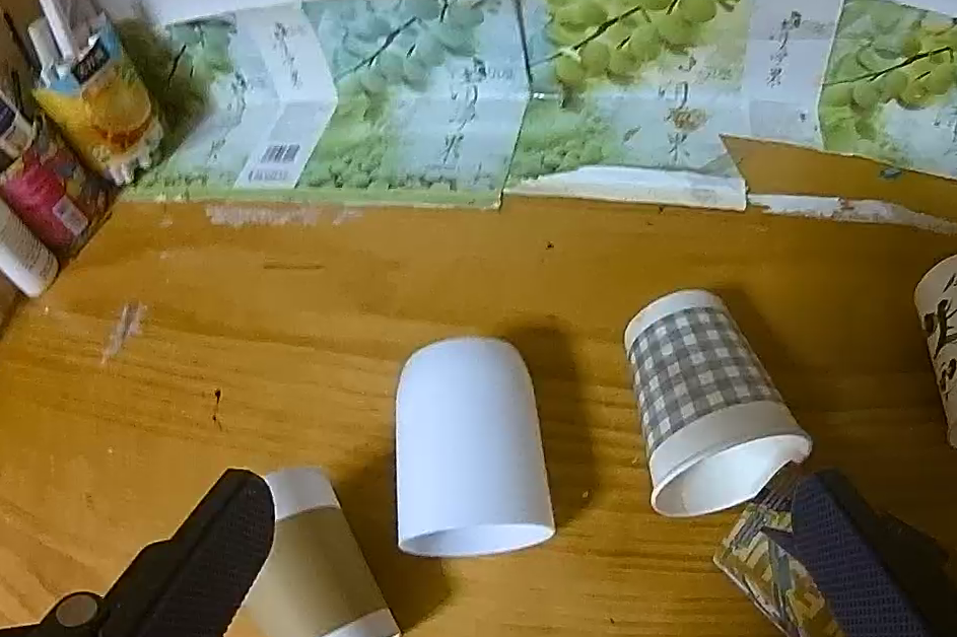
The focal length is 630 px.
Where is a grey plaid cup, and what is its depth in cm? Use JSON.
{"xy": [706, 402], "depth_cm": 23.5}
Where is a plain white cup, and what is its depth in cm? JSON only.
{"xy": [470, 448], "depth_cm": 24.7}
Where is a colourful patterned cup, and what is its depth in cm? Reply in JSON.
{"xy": [775, 577], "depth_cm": 20.5}
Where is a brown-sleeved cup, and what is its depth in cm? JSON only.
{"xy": [319, 577], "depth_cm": 22.3}
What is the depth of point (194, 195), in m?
0.437
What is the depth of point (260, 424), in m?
0.323
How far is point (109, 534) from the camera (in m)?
0.293
